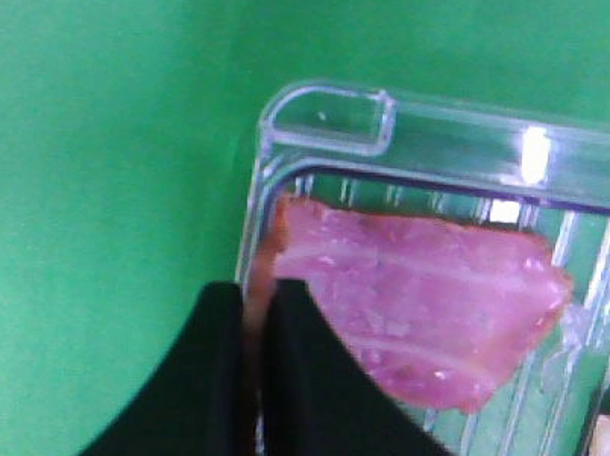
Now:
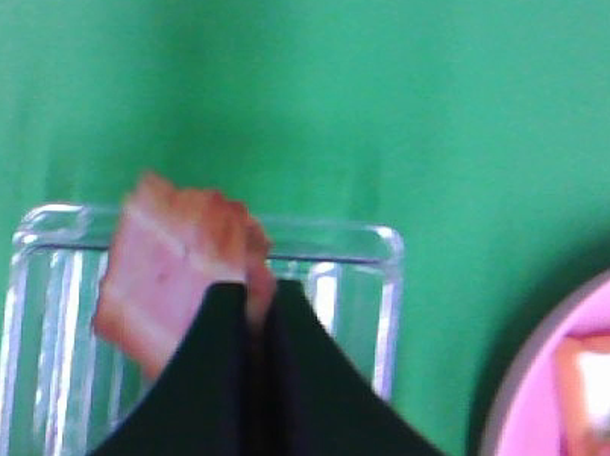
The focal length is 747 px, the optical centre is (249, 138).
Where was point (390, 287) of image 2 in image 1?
out of view
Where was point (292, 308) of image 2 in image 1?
on the gripper
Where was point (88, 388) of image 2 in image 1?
hidden
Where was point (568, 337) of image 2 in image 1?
out of view
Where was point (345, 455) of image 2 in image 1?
on the gripper
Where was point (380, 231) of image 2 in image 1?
out of view
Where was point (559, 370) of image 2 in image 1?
out of view
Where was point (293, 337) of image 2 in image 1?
on the gripper
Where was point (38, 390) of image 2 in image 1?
hidden
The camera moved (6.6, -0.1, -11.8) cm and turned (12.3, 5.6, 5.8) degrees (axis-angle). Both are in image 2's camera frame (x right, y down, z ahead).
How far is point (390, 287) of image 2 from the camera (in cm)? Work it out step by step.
Match in image 1: out of view, so can't triangulate
Depth by eye ≈ 31.6 cm
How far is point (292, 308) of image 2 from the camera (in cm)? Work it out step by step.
Match in image 1: it moves with the camera, so can't triangulate
Depth by eye ≈ 10.6 cm
